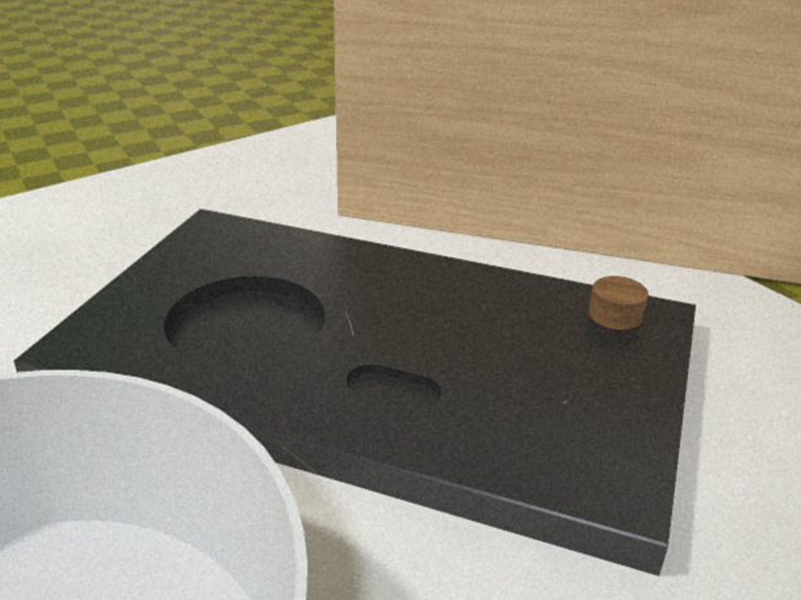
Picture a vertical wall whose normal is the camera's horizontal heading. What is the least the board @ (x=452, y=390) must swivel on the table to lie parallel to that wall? 20 degrees
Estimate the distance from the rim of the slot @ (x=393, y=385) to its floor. 0.3 cm
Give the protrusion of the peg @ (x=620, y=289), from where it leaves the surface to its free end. 0.9 cm
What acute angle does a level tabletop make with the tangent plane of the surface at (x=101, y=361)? 0 degrees
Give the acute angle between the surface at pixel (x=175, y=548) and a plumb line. 90 degrees
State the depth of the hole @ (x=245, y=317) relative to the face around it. 0.6 cm
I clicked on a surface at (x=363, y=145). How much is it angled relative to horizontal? 90 degrees
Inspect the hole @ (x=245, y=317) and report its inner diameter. 5.0 cm
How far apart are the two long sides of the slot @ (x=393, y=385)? 1.4 cm
